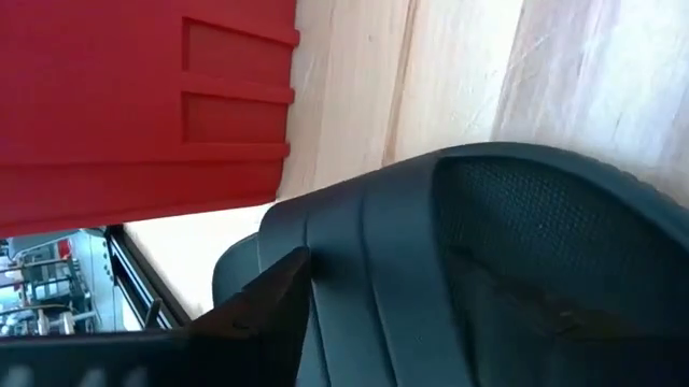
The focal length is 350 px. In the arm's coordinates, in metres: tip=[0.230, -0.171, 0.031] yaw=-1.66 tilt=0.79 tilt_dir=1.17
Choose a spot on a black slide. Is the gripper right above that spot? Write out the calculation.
Black slide: pixel (501, 251)
Where the gripper would land: (379, 257)
Gap right in the image ≈ 0.032 m
Gap up in the image ≈ 0.005 m
Image right, in the arm's axes = (cos(yaw), sin(yaw)) = (cos(-1.66), sin(-1.66)) = (-0.089, -0.996)
Image up, in the arm's axes = (-sin(yaw), cos(yaw)) = (0.996, -0.089)
Move = gap right * image right + gap up * image up = 0.032 * (-0.089, -0.996) + 0.005 * (0.996, -0.089) = (0.002, -0.032) m
Goal = tip + move = (0.230, -0.171) + (0.002, -0.032) = (0.232, -0.203) m
Length of the move = sqrt(0.002^2 + (-0.032)^2) = 0.032 m
Lined up (within 0.02 m)? 0.032 >= 0.02, so no
